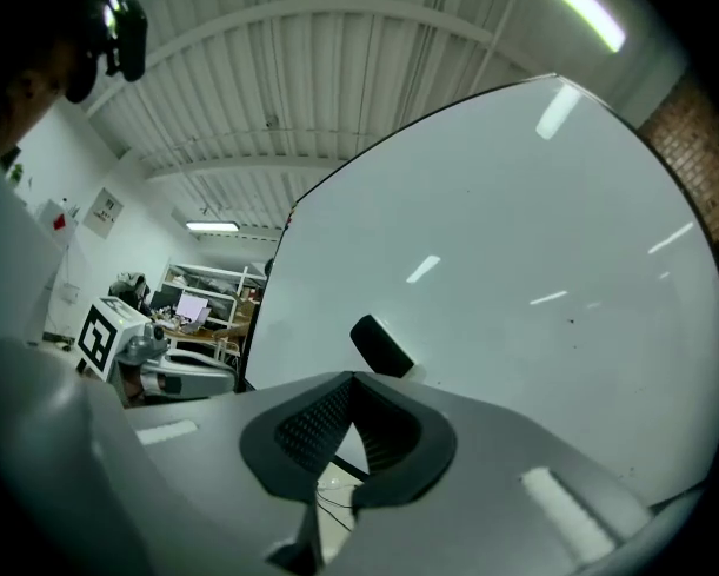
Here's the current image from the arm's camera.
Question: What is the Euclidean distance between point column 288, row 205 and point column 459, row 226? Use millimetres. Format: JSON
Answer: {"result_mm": 3003}

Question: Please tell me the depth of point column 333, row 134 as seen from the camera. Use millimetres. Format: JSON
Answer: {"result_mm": 1605}

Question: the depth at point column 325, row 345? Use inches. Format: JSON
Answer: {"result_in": 15.1}

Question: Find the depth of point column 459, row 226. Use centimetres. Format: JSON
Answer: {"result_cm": 27.3}

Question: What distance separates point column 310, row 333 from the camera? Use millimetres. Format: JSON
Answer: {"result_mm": 431}

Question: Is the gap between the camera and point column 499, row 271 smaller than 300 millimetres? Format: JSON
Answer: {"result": true}

